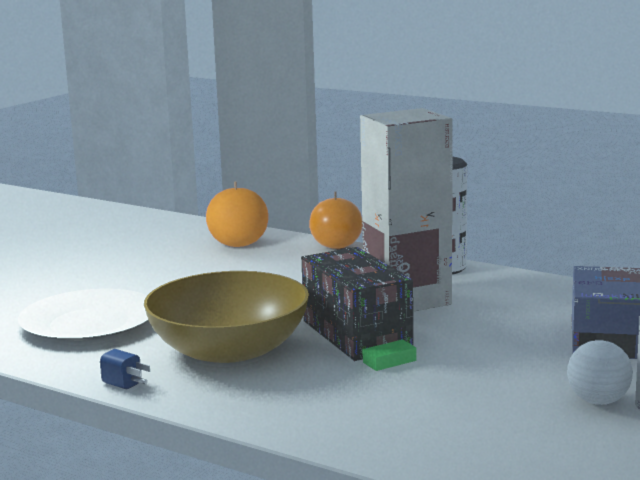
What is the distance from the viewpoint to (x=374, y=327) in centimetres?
115.7

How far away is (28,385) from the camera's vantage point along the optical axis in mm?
1138

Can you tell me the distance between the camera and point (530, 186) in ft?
14.697

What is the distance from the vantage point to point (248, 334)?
111.3 cm

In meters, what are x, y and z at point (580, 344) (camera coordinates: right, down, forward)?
(0.254, 0.102, 1.148)

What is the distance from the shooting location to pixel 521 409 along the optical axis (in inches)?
41.12

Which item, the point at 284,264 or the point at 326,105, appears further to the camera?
the point at 326,105

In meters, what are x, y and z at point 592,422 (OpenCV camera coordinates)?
(0.235, 0.157, 1.016)

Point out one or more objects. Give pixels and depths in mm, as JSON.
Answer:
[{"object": "block", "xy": [389, 355], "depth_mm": 1137}, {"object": "plate", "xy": [85, 314], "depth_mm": 1295}]

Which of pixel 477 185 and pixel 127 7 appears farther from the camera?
pixel 477 185

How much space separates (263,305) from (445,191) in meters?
0.229

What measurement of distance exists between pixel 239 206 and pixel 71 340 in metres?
0.334

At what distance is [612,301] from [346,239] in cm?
43.5

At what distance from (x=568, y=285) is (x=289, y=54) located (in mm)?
2511

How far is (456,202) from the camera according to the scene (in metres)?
1.368

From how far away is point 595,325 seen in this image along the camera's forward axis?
1140 millimetres

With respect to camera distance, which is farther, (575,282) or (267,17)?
(267,17)

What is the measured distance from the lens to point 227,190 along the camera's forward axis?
151.5 centimetres
